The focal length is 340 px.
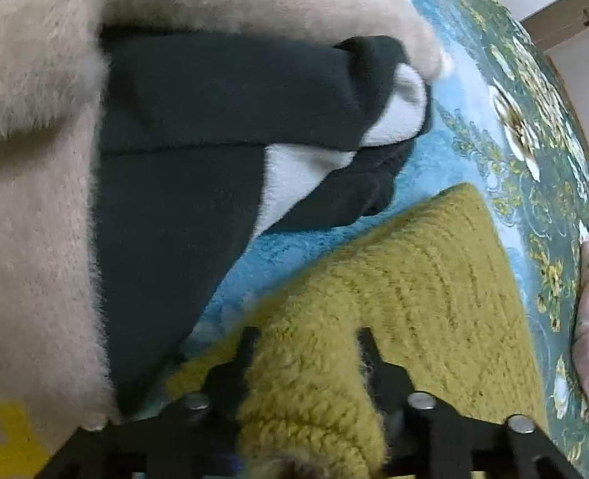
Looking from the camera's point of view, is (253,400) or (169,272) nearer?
(253,400)

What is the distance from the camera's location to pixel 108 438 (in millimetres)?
62

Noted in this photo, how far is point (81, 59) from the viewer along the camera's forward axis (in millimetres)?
70

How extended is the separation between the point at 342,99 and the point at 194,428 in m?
0.125

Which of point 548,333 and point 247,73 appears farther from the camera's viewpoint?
point 548,333

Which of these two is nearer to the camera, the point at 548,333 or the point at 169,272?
the point at 169,272

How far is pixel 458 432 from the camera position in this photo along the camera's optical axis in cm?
6.4

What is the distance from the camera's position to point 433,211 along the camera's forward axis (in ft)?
0.604

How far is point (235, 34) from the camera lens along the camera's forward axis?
4.17 inches

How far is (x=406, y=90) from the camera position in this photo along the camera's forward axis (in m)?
0.164

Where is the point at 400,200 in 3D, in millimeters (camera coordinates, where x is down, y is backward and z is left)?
(-28, -233, -75)

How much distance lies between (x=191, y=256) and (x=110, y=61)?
0.249 ft

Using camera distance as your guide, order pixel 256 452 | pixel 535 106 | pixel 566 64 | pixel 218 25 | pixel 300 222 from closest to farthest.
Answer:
pixel 256 452 < pixel 218 25 < pixel 300 222 < pixel 535 106 < pixel 566 64

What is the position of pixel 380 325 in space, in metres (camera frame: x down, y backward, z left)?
(0.035, -0.131, -0.034)

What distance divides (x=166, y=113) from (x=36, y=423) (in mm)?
123

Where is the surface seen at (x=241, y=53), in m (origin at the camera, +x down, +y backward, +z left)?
(-0.067, -0.108, 0.019)

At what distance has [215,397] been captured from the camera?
3.20 inches

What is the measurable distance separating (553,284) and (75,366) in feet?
1.633

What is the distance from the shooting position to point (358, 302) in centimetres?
12.7

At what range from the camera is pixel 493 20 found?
0.621m

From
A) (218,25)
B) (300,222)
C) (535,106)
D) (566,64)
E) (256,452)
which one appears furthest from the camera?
(566,64)

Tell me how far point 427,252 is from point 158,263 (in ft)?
0.402
